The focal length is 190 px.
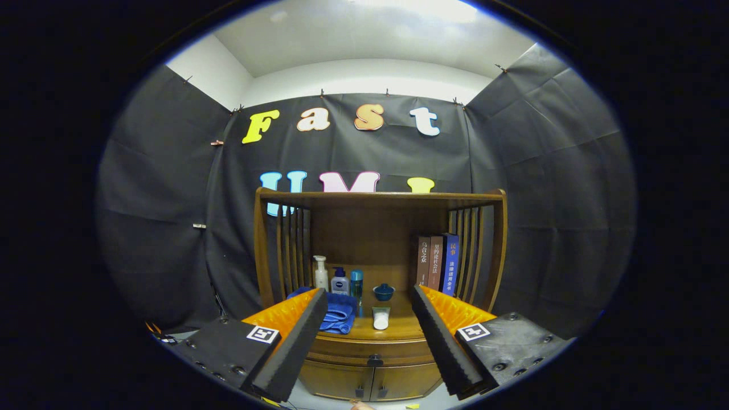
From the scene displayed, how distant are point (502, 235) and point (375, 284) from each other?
0.512 metres

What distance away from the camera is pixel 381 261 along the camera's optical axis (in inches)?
27.04

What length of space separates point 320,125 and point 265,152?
1.484ft

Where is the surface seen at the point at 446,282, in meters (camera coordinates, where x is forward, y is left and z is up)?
(0.500, -0.238, -0.247)

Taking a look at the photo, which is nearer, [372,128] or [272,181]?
[272,181]

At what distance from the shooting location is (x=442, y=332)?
0.224 ft

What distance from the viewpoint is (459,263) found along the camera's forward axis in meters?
0.523

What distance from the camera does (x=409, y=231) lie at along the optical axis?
0.688 meters

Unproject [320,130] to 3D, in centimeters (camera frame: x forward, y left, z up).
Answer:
(117.3, 34.1, 67.2)

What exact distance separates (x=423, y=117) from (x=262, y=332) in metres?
1.553

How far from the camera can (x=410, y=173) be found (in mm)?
1139

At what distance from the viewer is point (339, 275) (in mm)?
588

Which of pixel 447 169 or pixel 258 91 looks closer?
pixel 447 169

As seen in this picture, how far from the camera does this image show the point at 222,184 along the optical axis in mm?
1011

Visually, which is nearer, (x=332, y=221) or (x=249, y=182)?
(x=332, y=221)

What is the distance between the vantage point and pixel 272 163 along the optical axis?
109.6cm

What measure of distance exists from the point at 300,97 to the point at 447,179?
143.7 centimetres
